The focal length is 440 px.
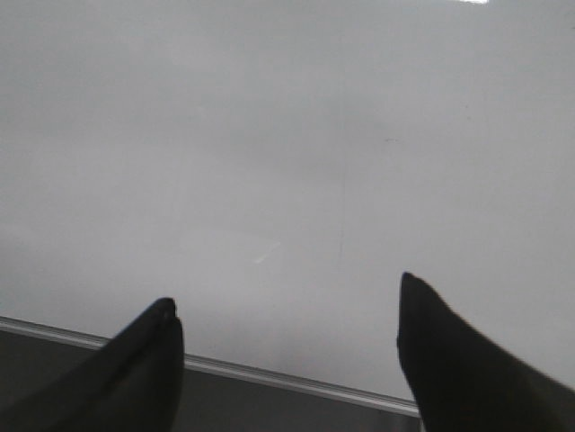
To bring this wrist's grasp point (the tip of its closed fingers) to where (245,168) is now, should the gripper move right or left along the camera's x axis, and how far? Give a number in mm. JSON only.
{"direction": "left", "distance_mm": 34}

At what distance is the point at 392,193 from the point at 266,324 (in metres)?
0.171

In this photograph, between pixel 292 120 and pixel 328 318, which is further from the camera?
pixel 328 318

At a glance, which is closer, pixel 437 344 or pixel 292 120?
pixel 437 344

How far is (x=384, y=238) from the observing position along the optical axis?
35.3 centimetres

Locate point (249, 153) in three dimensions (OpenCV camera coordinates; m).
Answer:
(-0.027, -0.040, 0.339)

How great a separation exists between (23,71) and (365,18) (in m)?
0.258

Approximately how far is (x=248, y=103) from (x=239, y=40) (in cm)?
4.4

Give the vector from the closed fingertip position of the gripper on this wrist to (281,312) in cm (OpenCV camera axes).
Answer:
(-0.6, 6.5, 28.3)

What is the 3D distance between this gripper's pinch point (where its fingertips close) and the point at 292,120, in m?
0.226

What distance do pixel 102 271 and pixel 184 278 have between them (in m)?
0.078

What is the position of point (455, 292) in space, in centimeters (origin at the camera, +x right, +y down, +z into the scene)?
(14.0, 7.1, 36.4)

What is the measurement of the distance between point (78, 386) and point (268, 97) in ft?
0.876

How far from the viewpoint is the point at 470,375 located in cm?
7.7

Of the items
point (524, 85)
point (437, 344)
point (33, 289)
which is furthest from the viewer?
point (33, 289)

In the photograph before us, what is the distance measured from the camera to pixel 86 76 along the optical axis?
335 mm

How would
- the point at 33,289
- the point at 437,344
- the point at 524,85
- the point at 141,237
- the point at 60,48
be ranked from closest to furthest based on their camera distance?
1. the point at 437,344
2. the point at 524,85
3. the point at 60,48
4. the point at 141,237
5. the point at 33,289

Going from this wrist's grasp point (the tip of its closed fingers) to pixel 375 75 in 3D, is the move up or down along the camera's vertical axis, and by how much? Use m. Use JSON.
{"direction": "up", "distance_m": 0.120}

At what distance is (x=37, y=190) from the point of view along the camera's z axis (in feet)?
1.258

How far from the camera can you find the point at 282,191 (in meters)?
0.348

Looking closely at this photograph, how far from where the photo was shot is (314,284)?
38.2 cm

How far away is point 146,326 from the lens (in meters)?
0.095

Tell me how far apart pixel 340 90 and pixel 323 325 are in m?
0.209

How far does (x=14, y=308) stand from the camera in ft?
1.456

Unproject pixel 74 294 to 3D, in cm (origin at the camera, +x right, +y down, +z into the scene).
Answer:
(-20.2, 8.5, 42.7)

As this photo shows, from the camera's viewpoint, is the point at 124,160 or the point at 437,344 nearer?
the point at 437,344

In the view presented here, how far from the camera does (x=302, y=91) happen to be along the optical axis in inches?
12.26
